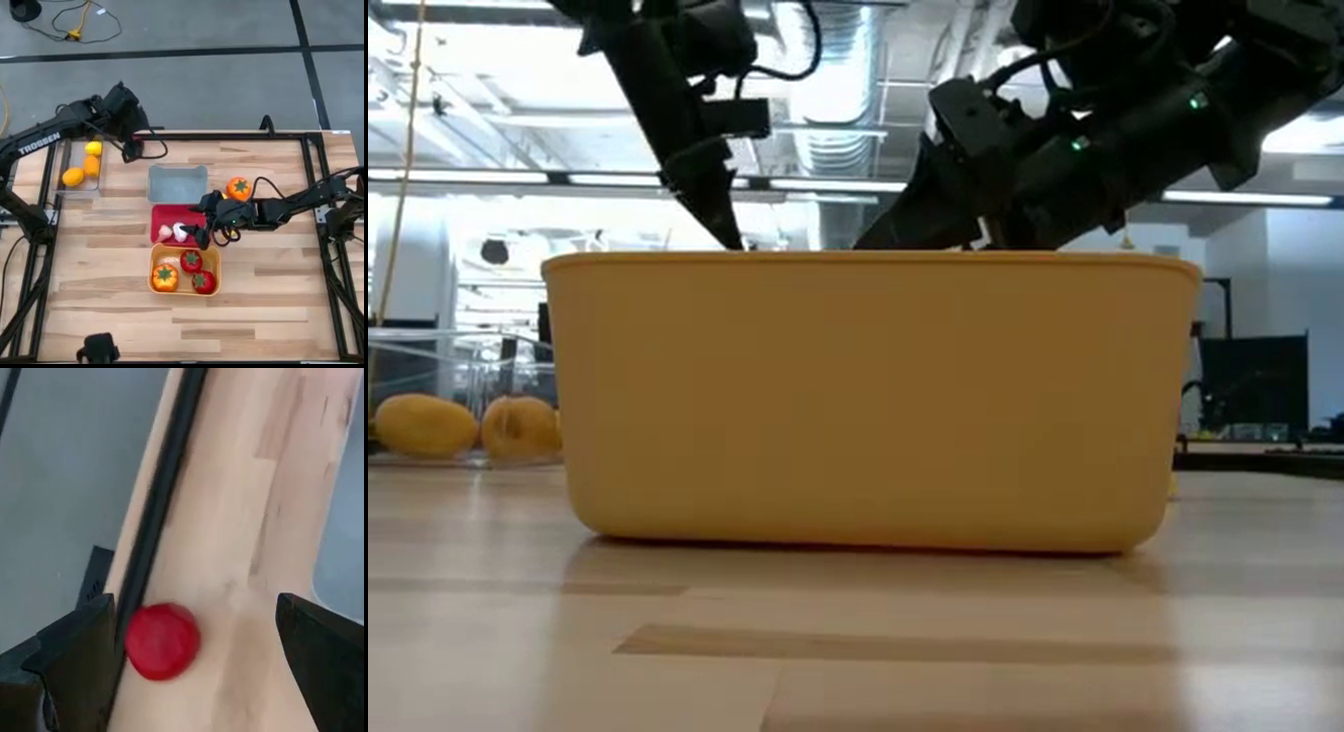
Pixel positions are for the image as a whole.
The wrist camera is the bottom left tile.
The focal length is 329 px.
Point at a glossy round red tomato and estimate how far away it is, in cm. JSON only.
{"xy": [162, 640], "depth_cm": 25.9}
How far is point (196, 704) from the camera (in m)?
0.29
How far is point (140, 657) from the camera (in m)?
0.26
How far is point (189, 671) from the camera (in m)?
0.30
